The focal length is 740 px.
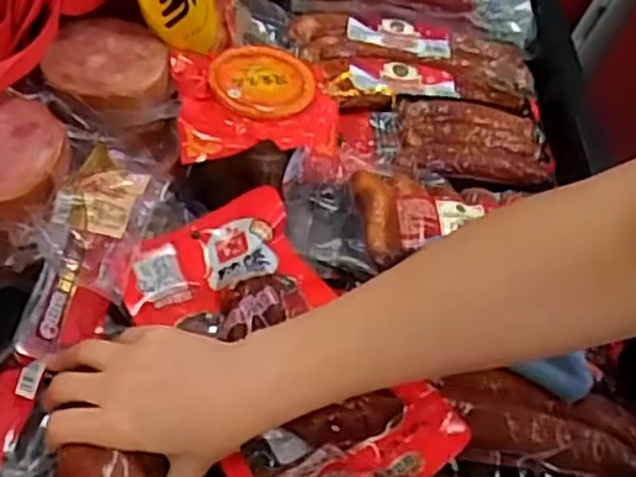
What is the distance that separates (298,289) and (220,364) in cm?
11.9

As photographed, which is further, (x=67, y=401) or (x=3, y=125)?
(x=3, y=125)

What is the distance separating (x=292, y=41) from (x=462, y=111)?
18.9cm

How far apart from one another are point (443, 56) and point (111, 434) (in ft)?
1.800

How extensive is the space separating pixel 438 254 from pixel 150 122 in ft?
0.898

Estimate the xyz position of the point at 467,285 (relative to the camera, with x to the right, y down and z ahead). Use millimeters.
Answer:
(66, 21, 344)

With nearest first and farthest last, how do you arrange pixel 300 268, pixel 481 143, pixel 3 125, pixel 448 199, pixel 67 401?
pixel 67 401, pixel 3 125, pixel 300 268, pixel 448 199, pixel 481 143

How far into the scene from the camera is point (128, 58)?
536 millimetres

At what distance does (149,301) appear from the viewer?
49.8 centimetres

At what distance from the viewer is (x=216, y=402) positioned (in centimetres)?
39.2

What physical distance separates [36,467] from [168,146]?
260 millimetres

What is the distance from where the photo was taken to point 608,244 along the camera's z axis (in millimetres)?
320

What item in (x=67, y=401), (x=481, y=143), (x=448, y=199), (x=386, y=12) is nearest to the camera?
(x=67, y=401)

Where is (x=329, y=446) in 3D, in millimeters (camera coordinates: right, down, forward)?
(6, 121, 441)

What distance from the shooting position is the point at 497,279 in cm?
33.9

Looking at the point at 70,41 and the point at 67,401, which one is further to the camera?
the point at 70,41

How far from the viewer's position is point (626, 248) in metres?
0.317

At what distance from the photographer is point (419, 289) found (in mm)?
352

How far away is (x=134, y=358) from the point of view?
420 mm

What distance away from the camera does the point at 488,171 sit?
2.147 feet

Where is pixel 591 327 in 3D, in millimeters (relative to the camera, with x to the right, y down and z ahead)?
(119, 39, 345)

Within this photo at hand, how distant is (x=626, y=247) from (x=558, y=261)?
27mm

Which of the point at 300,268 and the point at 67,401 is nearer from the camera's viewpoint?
the point at 67,401
